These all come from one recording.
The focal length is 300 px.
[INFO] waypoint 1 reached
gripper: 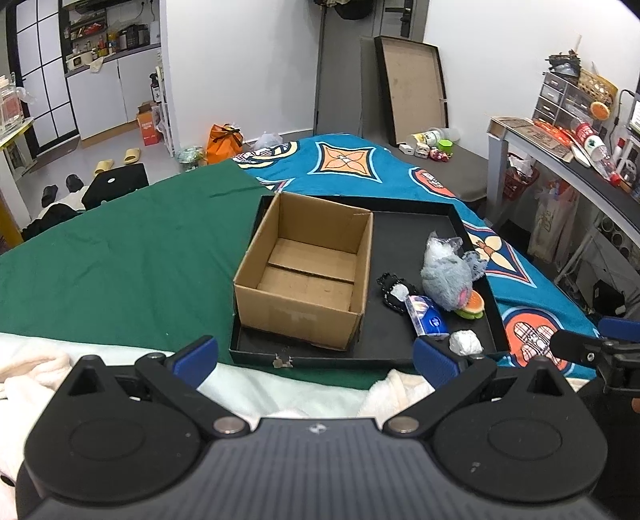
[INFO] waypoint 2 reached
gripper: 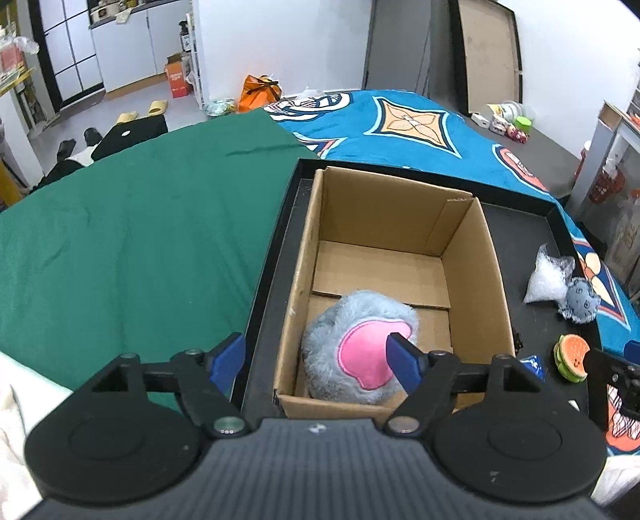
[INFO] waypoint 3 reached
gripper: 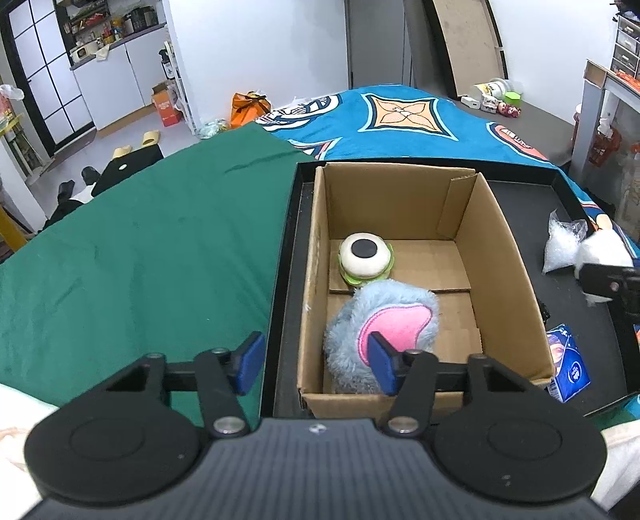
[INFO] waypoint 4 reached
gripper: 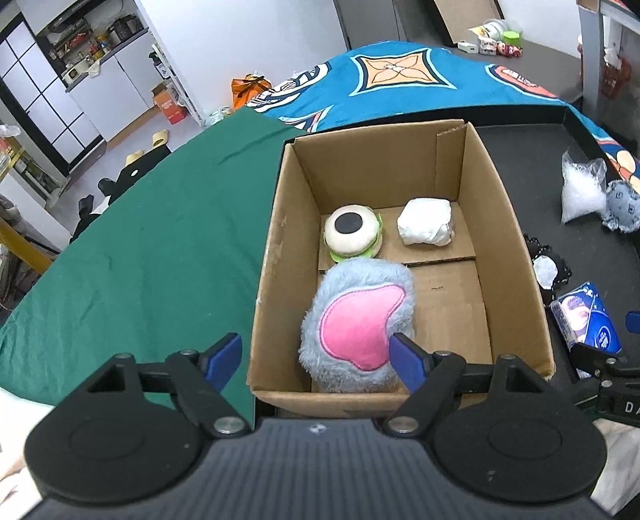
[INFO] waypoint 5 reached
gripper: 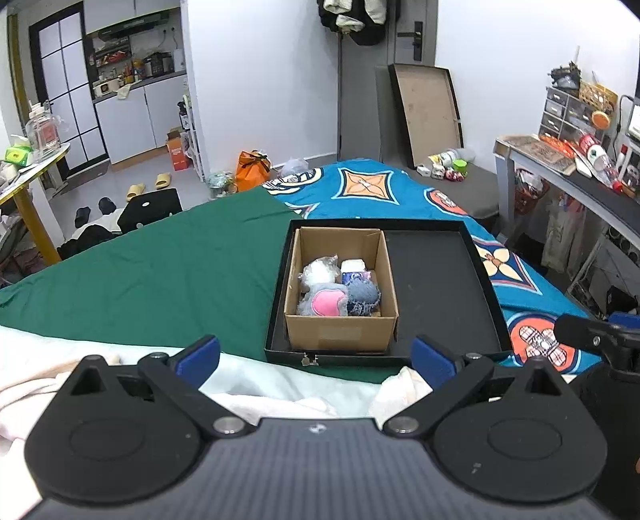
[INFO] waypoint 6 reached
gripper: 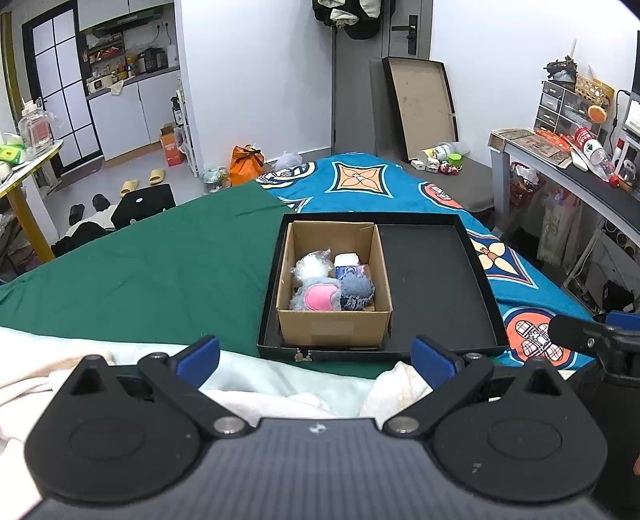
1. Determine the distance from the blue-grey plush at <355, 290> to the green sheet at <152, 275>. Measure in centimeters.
44.7 centimetres.
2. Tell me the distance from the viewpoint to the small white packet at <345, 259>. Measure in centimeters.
54.6 centimetres.
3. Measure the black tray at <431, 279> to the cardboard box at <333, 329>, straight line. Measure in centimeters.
25.9 centimetres.
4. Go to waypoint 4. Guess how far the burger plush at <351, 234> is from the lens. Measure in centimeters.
24.7 centimetres.
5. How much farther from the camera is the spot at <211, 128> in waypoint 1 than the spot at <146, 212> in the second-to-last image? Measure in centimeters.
29.0 centimetres.
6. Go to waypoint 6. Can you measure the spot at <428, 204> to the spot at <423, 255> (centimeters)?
21.2 centimetres.
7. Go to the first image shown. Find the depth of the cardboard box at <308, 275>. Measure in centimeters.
48.2 centimetres.
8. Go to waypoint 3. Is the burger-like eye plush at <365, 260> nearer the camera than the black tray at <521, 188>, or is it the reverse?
The burger-like eye plush.
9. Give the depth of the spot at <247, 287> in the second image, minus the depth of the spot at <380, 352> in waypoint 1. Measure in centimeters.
-9.5 centimetres.
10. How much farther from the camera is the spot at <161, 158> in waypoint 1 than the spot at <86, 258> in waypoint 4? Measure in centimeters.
127.5 centimetres.
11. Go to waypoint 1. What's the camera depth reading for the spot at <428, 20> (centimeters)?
88.8 centimetres.
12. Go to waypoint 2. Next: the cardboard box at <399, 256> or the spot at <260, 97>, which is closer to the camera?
The cardboard box at <399, 256>.
